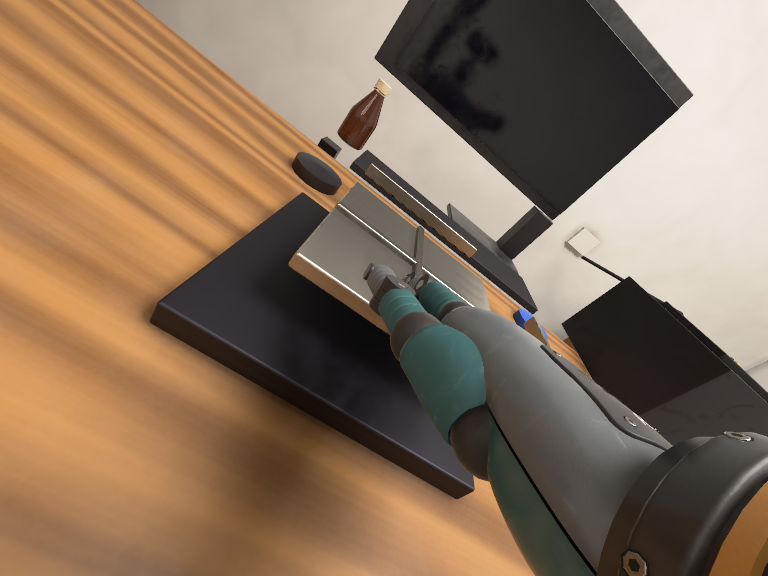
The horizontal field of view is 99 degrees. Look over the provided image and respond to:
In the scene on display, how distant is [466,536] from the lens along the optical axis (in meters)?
0.208

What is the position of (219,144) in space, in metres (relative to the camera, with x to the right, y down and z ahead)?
(-0.173, -0.151, 0.347)

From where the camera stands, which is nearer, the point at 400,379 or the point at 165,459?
the point at 165,459

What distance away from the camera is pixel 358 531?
16.9 centimetres

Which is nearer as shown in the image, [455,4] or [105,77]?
[105,77]

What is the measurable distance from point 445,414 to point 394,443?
4.68 inches

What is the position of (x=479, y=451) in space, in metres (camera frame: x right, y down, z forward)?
(0.025, 0.043, 0.087)

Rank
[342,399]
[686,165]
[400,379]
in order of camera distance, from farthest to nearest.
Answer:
[686,165], [400,379], [342,399]

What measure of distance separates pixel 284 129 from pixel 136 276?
39.0 cm

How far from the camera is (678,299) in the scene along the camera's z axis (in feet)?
5.867

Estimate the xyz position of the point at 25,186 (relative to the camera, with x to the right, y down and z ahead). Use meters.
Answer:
(-0.198, -0.056, 0.182)

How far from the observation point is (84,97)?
26.3 cm

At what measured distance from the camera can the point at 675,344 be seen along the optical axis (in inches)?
21.25

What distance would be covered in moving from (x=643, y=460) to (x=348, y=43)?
5.628 ft

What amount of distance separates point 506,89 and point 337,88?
1.034 meters

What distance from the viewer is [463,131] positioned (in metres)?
0.747

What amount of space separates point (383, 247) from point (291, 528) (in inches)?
7.44

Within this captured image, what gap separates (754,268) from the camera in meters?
1.656

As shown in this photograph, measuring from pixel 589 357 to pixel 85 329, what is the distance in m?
0.756

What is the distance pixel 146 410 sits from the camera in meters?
0.147

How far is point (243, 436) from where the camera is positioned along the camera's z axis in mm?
165

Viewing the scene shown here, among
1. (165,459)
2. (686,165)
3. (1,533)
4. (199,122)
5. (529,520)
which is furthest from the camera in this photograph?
(686,165)

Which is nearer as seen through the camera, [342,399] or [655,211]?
[342,399]
